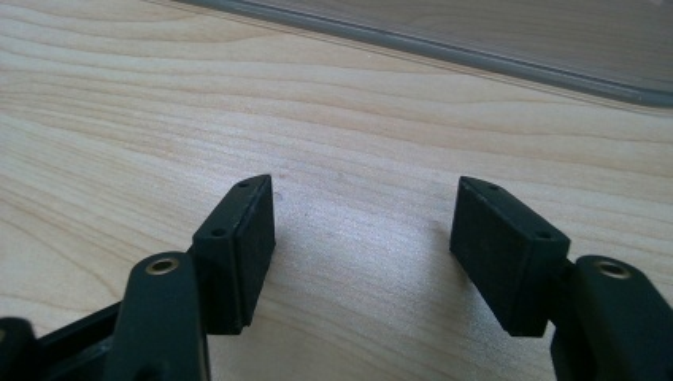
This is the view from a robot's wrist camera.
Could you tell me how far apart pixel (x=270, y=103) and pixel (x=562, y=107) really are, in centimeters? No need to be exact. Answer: 12 cm
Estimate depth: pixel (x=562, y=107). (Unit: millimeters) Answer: 140 mm
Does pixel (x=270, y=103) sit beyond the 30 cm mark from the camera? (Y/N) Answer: N
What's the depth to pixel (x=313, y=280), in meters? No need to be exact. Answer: 0.10 m
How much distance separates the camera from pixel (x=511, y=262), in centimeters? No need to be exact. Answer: 7 cm
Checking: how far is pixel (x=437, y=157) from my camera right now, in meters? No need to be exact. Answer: 0.13 m
